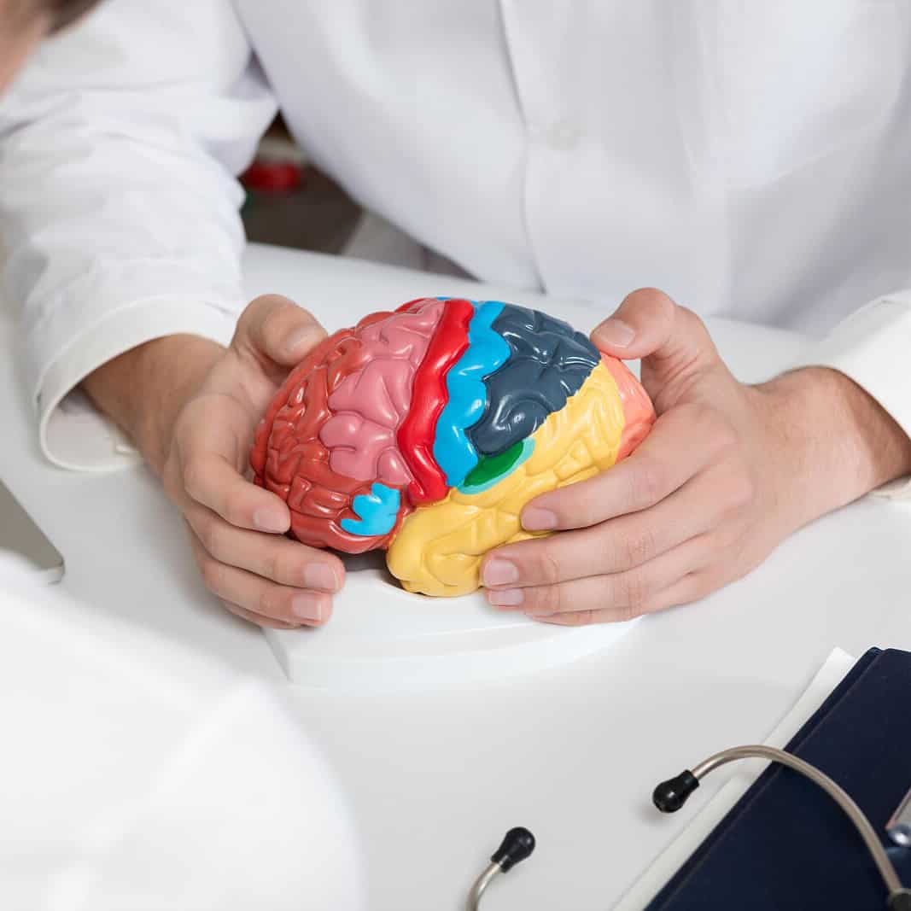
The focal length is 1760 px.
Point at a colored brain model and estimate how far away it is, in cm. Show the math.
Location: (442, 432)
Endpoints: (256, 481), (636, 380)
Span in pixels = sqrt((636 - 256)**2 + (481 - 380)**2) = 393 px
True span ~ 15.5 cm
Distance = focal length * true span / span in pixels = 1760 * 15.5 / 393 = 69.4 cm
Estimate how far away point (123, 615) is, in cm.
72.4
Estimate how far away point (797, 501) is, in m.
0.747
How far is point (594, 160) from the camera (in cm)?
89.8
